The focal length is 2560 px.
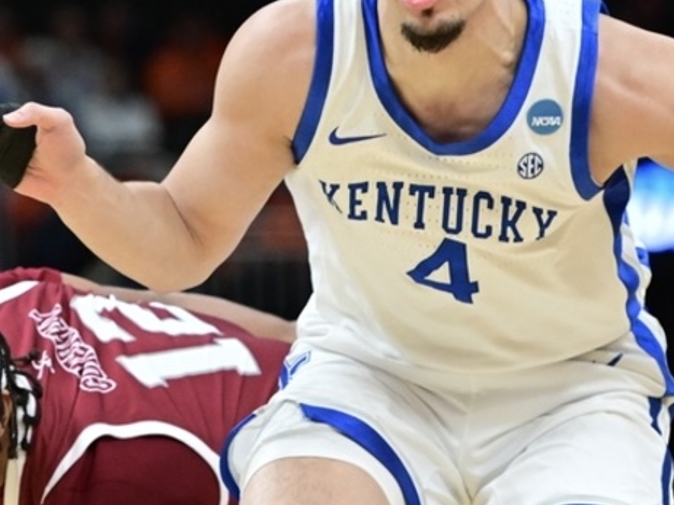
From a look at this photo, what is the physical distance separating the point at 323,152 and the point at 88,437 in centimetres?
94

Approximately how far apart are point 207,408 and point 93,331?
39cm

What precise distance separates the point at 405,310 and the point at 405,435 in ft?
0.99

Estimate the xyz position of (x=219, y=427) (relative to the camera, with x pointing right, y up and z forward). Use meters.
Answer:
(-0.30, -0.45, 6.61)

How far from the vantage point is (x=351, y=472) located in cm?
591

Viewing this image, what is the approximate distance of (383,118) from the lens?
5970mm

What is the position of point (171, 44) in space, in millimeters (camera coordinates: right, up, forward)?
(-1242, 1560, 19237)

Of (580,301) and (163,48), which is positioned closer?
(580,301)

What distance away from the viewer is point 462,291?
238 inches

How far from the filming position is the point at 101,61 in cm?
1866

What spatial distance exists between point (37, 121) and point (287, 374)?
41.4 inches

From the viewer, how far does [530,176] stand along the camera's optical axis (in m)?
5.94

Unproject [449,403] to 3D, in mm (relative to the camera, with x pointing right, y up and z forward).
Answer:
(272, -368, 6218)

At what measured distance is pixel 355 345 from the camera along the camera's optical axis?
6235 mm

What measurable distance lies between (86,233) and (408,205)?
75 cm

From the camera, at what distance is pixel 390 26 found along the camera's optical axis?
5.95m

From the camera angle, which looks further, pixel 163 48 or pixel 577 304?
pixel 163 48

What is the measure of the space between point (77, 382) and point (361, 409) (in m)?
0.85

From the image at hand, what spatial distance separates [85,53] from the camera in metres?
18.6

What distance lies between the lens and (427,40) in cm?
583
